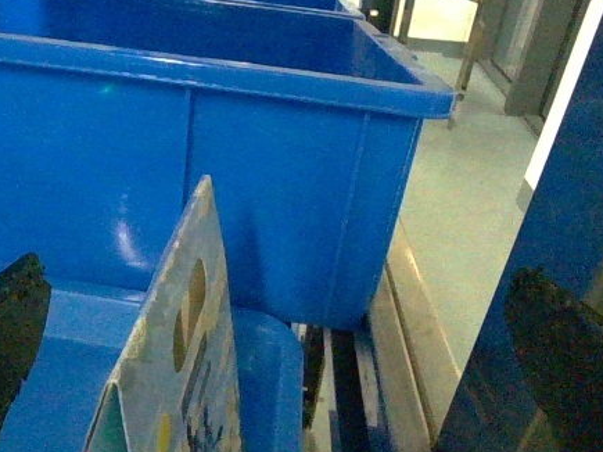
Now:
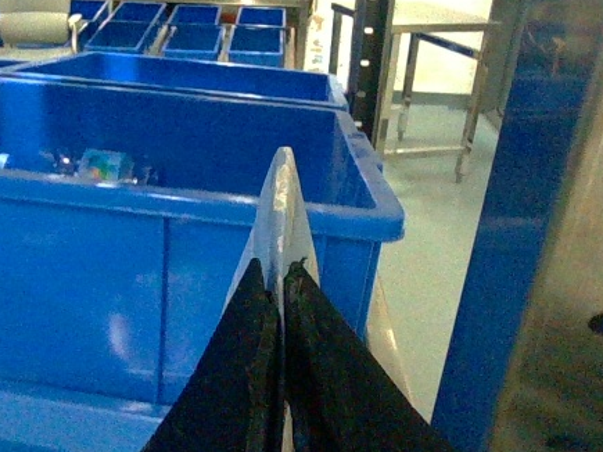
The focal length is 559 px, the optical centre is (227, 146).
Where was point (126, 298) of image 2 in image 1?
[143, 180]
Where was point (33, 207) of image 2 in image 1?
[43, 76]
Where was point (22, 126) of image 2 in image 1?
[18, 30]
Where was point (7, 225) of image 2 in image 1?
[13, 97]
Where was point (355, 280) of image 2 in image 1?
[393, 162]
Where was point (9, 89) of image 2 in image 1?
out of view
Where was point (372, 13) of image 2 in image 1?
out of view
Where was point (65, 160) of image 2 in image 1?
hidden
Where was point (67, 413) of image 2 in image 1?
[77, 303]
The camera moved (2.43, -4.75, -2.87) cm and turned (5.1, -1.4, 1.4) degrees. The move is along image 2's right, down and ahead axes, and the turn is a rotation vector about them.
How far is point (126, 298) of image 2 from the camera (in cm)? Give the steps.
Same point in image 1: (143, 180)
Lens distortion: small
With the camera's turn undone = (143, 180) rotated by (-5.1, 1.4, -1.4) degrees = (158, 232)
Parallax in y = 232 − 298 = -66 px
Pixels from centre = 232 − 146 = 86 px
Depth = (focal length × move down − pixels from centre × move ahead) ÷ parallax = (559 × (-4.75) − 86 × (-2.87)) ÷ (-66) = (-2655.25 − (-246.82)) ÷ (-66) = -2408.43 ÷ (-66) = 36.5 cm
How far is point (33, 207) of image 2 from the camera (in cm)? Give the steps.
Same point in image 1: (43, 76)
Lens distortion: small
With the camera's turn undone = (43, 76) rotated by (-5.1, 1.4, -1.4) degrees = (58, 131)
Parallax in y = 131 − 207 = -76 px
Pixels from centre = 131 − 146 = -15 px
Depth = (focal length × move down − pixels from centre × move ahead) ÷ parallax = (559 × (-4.75) − (-15) × (-2.87)) ÷ (-76) = (-2655.25 − 43.05) ÷ (-76) = -2698.3 ÷ (-76) = 35.5 cm
